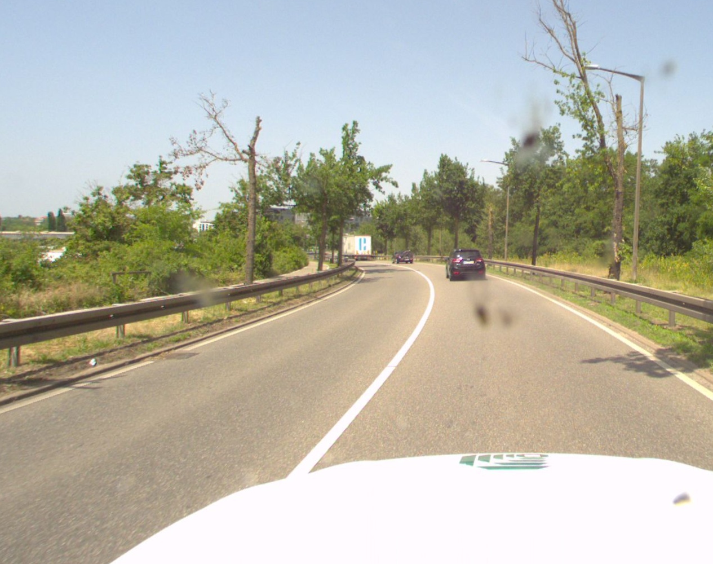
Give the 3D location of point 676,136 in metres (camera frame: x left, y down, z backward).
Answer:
(-23.00, -10.33, -34.89)

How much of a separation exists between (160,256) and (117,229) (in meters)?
5.09

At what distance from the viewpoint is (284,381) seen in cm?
720

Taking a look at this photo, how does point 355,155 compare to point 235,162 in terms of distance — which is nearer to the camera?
point 235,162

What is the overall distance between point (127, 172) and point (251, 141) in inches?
787

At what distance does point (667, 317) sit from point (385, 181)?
96.5 ft

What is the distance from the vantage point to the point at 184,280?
20728 millimetres

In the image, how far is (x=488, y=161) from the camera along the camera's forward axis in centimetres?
4481

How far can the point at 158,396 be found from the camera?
272 inches

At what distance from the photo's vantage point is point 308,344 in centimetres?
1005

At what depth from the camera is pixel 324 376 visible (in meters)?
7.33

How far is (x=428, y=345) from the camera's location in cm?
913

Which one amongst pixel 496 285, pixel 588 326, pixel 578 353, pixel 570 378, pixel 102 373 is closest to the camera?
pixel 570 378

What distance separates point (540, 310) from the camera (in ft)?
43.2

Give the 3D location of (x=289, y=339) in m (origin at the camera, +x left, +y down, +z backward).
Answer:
(1.07, 1.02, -10.69)

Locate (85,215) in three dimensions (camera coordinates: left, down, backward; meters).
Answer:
(9.81, -2.59, -24.03)

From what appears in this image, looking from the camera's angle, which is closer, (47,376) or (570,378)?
(570,378)

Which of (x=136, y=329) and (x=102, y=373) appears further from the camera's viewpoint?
(x=136, y=329)

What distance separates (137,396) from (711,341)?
7.62 meters

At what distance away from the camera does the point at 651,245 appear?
119 feet

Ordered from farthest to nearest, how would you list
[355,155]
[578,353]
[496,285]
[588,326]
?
[355,155]
[496,285]
[588,326]
[578,353]

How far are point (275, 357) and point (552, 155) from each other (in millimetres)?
20879

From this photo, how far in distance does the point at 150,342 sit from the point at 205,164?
8.65 meters
